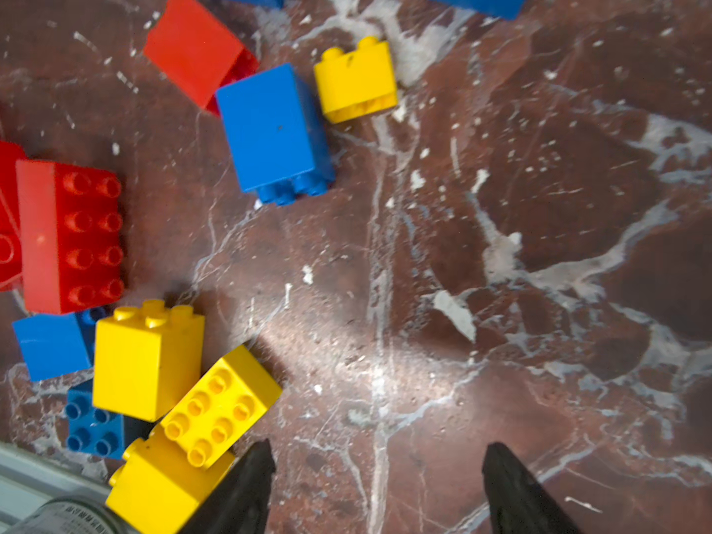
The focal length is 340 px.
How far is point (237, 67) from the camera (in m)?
0.151
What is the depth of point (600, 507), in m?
0.160
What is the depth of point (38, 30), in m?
0.172
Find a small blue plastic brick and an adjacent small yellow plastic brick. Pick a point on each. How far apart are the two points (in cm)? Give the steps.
Small blue plastic brick: pixel (268, 106), depth ≈ 12.9 cm
Adjacent small yellow plastic brick: pixel (235, 393), depth ≈ 15.8 cm
Difference across the image ≈ 11.6 cm
Depth difference = 15.8 − 12.9 = 2.9 cm
Distance = √(difference across the image² + depth difference²) = √(11.6² + 2.9²) = 12.0 cm
